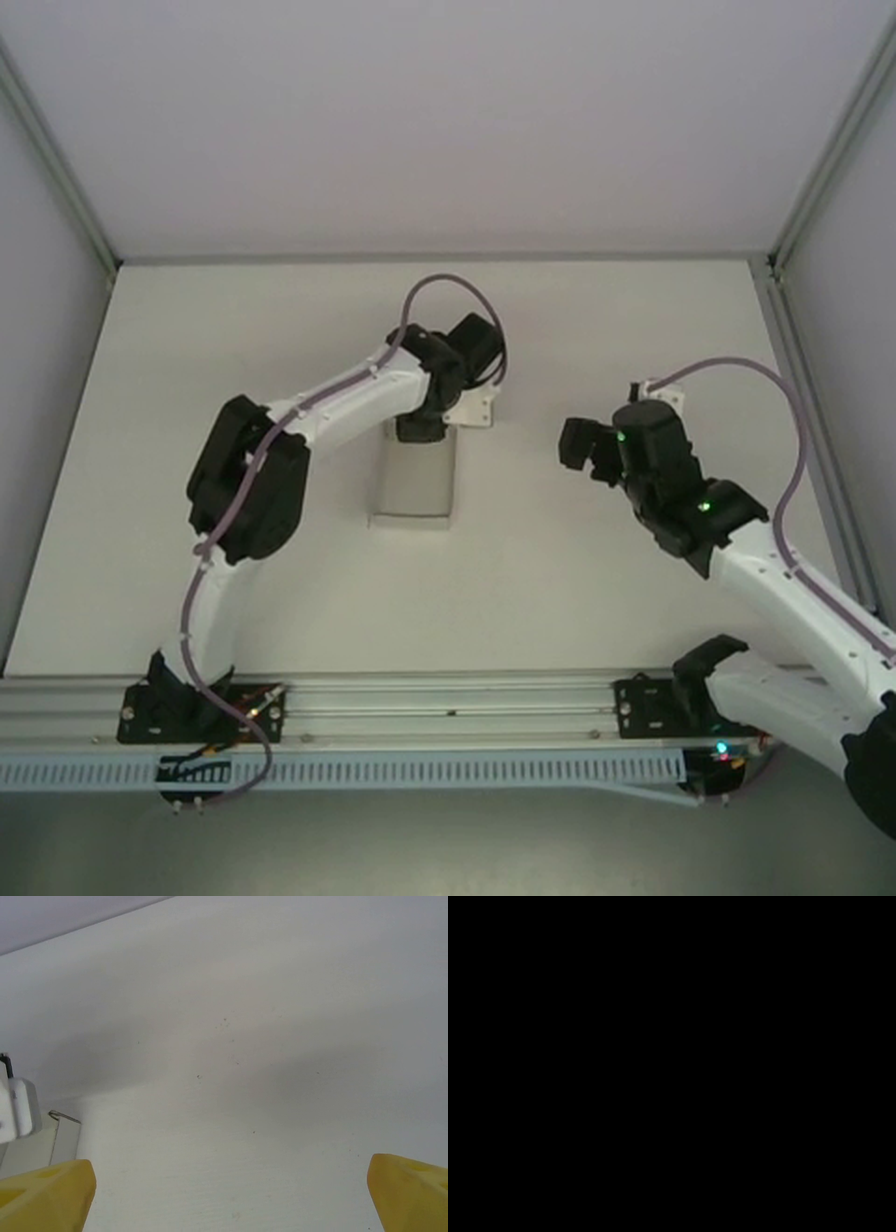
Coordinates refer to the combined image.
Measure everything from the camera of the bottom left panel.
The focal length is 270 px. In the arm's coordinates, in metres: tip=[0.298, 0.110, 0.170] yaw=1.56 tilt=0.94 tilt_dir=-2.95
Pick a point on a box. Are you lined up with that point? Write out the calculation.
Box: pixel (42, 1149)
Going straight down, the gripper lands at: (279, 1185)
Offset right in the image ~ -0.251 m
Offset up in the image ~ 0.039 m
Image right, in the arm's axes = (cos(yaw), sin(yaw)) = (cos(1.56), sin(1.56)) = (0.011, 1.000)
Image up, in the arm's axes = (-sin(yaw), cos(yaw)) = (-1.000, 0.011)
Move = offset right * image right + offset up * image up = -0.251 * (0.011, 1.000) + 0.039 * (-1.000, 0.011) = (-0.042, -0.251) m
New position = tip + move = (0.298, 0.110) + (-0.042, -0.251) = (0.256, -0.141) m
Distance to move = sqrt((-0.042)**2 + (-0.251)**2) = 0.254 m
Lined up (within 0.02 m)? 0.254 >= 0.02, so no
